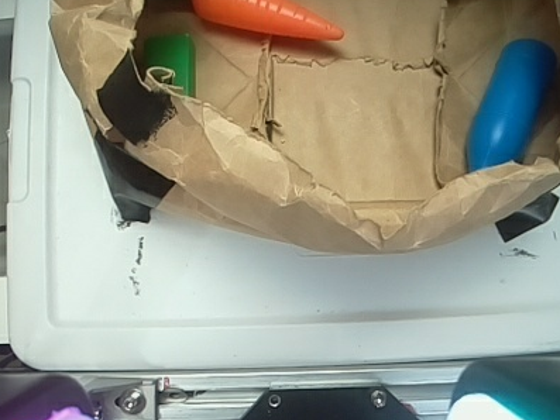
Estimate the distance between the camera and the surface at <138, 185>. [m]
I'd say 0.212 m.

The surface at <131, 90> — depth? [m]
Close to 0.185 m.

Please give distance of the surface at <79, 252> from the surface at <138, 185>. [m]
That's roughly 0.101 m.

Which is the far one, the surface at <78, 21> or the surface at <528, 341>?
The surface at <528, 341> is the farther one.

I'm checking: the surface at <332, 103> further than 0.1 m from the camera? Return a boolean.
true

please estimate depth for the surface at <79, 252>
[m]
Roughly 0.283 m.

